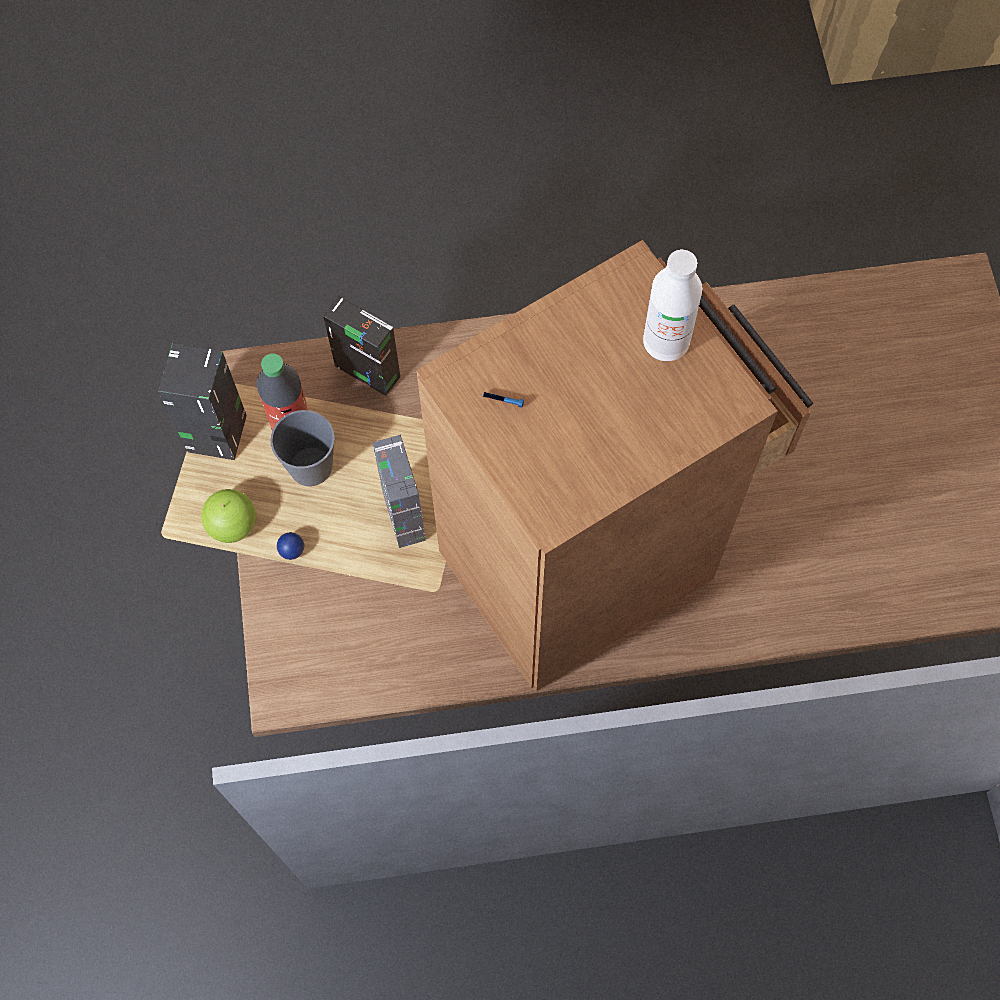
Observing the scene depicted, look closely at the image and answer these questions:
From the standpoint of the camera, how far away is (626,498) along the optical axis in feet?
5.355

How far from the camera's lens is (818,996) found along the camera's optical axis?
256.5cm

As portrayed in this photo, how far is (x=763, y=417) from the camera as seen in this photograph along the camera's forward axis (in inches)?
65.62

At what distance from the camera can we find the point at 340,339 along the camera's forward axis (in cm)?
221.6

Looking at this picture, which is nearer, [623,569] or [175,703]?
[623,569]

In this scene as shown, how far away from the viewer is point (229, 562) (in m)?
2.859

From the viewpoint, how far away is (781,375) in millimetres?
1922

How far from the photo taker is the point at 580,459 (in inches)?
64.96

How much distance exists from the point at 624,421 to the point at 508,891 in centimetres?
123.5

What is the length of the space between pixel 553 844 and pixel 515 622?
0.735 meters

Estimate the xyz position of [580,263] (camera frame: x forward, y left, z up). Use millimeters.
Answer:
(3094, -163, 479)

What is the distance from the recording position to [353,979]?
2.580 m

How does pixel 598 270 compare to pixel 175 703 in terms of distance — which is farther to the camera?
pixel 175 703

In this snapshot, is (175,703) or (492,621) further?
(175,703)

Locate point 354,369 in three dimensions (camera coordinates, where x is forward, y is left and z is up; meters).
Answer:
(2.287, 0.218, 0.195)

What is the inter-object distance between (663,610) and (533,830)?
46.8cm

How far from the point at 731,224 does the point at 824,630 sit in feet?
3.998
